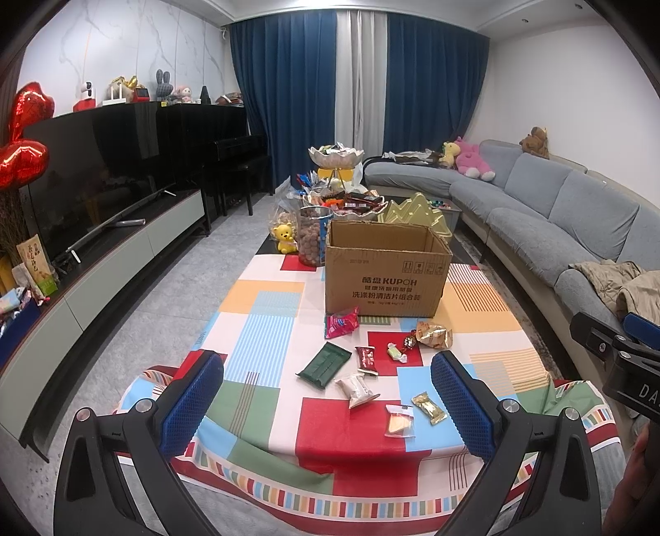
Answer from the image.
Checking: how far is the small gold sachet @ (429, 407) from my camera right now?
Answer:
0.326 meters
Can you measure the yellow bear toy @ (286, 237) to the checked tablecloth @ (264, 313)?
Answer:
0.273 meters
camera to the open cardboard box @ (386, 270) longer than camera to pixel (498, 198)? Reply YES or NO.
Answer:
NO
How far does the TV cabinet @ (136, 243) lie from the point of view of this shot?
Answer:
1.053 meters
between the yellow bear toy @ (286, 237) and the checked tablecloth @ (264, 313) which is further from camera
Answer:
the yellow bear toy
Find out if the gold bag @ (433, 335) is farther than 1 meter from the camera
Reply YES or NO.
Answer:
NO
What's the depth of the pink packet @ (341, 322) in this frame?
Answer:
0.457 meters
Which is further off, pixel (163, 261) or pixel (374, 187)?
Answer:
pixel (374, 187)
